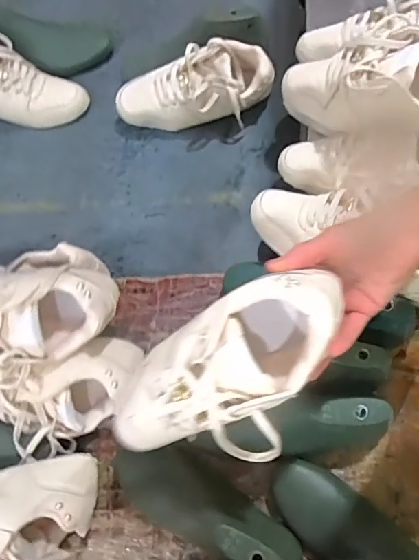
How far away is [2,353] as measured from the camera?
0.504m

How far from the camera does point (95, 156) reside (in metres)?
0.807

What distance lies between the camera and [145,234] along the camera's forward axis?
0.725 metres

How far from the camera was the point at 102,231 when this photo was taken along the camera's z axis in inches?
29.11

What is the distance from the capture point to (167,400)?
14.29 inches

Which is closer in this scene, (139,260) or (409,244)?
(409,244)

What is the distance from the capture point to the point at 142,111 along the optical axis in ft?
2.477

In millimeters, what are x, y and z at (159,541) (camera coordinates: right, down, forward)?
(-61, 325, 525)

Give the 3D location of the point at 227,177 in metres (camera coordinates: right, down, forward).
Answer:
(0.035, -0.162, 0.738)

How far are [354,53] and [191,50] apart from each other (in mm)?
261

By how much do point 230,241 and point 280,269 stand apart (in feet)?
1.095

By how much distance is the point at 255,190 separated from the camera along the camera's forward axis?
0.719m

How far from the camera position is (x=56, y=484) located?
1.629ft

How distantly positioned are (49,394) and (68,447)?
9.5cm

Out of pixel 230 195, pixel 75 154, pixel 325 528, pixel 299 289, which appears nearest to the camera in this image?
pixel 299 289

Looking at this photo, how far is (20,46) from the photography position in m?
0.837

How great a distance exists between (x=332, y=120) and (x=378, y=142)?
6.9cm

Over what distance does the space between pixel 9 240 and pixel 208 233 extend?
0.323 metres

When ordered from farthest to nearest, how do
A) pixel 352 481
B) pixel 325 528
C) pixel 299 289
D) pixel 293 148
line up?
pixel 293 148 → pixel 352 481 → pixel 325 528 → pixel 299 289

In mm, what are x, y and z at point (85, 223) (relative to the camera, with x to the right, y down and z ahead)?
(-194, -87, 749)

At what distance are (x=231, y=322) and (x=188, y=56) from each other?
0.532 metres

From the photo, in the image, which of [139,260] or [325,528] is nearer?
[325,528]
